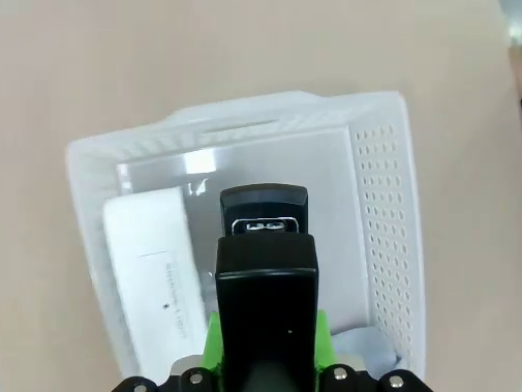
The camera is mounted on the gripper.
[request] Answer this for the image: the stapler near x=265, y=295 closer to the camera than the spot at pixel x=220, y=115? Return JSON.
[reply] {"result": true}
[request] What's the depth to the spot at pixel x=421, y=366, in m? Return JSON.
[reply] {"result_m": 0.247}
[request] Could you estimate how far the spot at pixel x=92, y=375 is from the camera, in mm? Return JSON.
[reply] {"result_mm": 279}
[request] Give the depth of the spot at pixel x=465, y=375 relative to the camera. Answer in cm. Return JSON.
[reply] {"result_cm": 34.4}
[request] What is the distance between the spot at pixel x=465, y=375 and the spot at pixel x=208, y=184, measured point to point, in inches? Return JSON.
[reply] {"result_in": 13.7}
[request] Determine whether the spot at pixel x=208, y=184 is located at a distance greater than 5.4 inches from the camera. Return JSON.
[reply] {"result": true}
